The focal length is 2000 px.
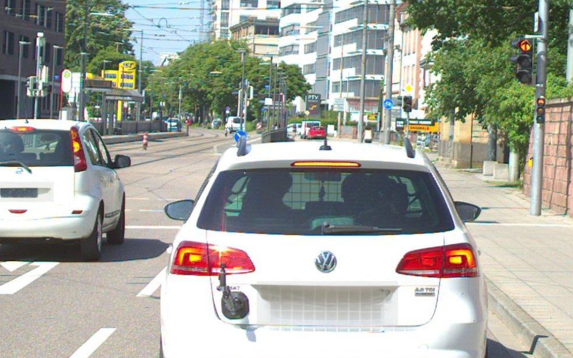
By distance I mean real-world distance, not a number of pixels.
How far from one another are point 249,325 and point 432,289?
90 centimetres

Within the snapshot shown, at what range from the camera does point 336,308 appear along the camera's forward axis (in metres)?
9.75

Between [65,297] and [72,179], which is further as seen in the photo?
[72,179]

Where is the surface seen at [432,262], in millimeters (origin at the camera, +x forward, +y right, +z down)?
(9693, 708, 400)

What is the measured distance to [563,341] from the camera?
13.6m

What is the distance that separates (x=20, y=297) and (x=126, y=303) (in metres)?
1.04

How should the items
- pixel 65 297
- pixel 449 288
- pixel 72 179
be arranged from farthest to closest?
pixel 72 179
pixel 65 297
pixel 449 288

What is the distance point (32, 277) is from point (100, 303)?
8.98 feet

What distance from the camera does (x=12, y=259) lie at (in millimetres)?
22293

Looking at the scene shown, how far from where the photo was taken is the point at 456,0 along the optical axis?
48.5 m

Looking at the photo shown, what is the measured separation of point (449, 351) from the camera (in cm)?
961

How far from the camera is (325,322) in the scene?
32.3 ft

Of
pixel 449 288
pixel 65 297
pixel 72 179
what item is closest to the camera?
pixel 449 288

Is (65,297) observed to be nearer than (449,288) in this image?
No

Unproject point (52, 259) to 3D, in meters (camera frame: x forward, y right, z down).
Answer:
(22.50, -2.62, 0.90)

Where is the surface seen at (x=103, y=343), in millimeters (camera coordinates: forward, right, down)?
(14257, -1300, 1158)

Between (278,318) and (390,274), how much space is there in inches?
22.8

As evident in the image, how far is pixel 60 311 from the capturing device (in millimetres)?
16739

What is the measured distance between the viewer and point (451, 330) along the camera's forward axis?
968 centimetres

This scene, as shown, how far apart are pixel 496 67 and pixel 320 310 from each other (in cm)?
5273

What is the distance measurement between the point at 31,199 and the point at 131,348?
8.37 metres

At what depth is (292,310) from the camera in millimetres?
9635
